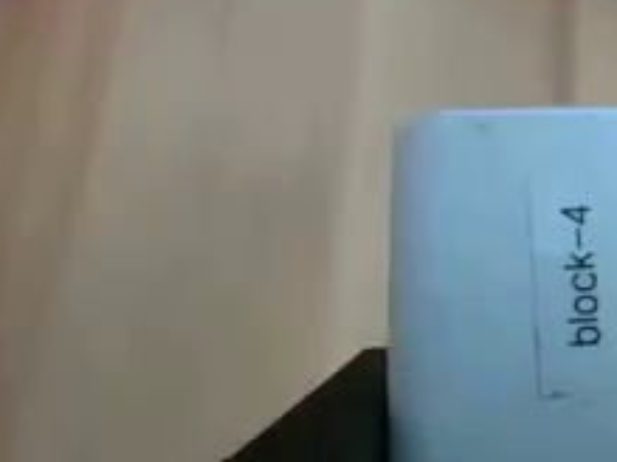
Is the surface at (100, 145) less than 0.4 m away from where the picture was taken? Write 1 for yes and 0 for no.

1

Is the surface at (83, 314) less than 0.2 m away from where the picture was taken? Write 1 for yes and 0 for no.

1

Is the surface at (615, 319) less than 0.1 m away from where the picture was taken? Write 1 for yes and 0 for no.

1

Is the surface at (559, 421) less than 0.062 m away from where the picture was taken? Write 1 for yes and 0 for no.

0

